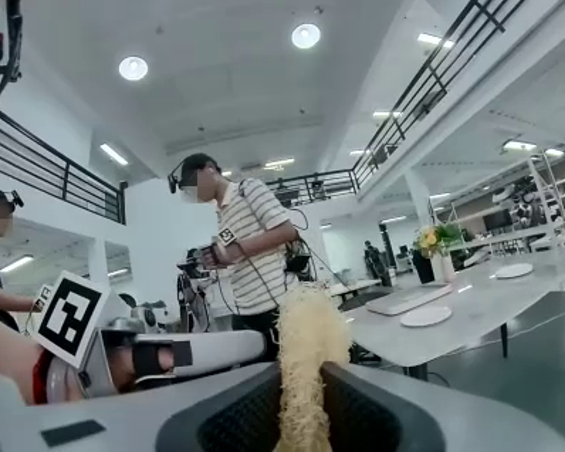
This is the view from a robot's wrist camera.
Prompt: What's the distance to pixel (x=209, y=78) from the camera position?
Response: 4.263 m

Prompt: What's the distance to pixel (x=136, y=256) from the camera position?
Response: 3.708 m

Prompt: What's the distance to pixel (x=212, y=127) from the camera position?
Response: 5.706 m

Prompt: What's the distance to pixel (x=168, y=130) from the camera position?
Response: 5.401 m

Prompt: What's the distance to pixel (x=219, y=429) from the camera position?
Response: 0.050 m

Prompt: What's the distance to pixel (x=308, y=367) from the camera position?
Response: 0.090 m

